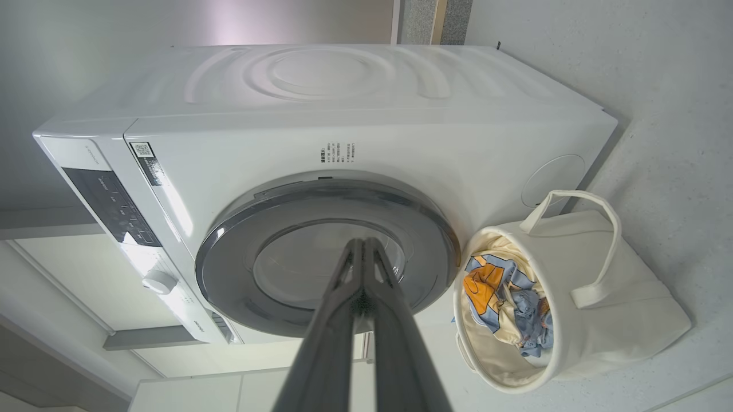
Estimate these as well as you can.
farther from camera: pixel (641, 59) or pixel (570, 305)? Pixel (641, 59)
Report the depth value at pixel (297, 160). 39.7 cm
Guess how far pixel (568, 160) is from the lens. 46.6 cm
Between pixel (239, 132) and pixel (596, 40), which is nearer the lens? Pixel (239, 132)
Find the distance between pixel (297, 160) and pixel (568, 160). 44.2 cm
